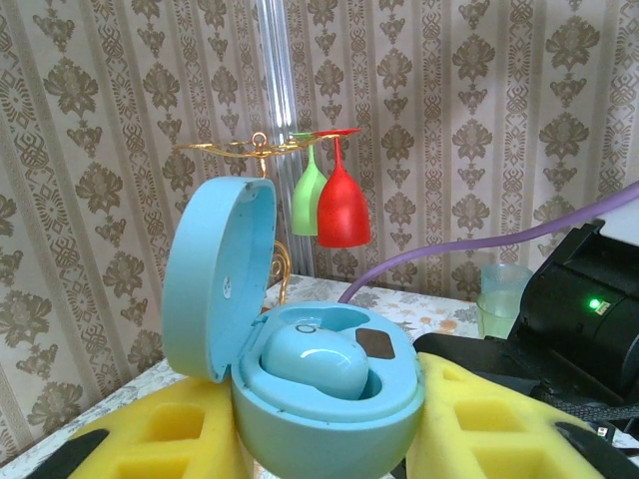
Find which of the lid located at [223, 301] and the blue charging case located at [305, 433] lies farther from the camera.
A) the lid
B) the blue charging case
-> A) the lid
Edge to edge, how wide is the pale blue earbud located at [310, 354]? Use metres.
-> 0.012 m
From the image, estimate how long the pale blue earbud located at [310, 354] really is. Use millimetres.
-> 22 mm
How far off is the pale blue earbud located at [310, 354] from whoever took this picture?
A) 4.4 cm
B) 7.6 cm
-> B) 7.6 cm
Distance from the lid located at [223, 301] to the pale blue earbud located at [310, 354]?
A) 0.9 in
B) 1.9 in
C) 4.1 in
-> A) 0.9 in
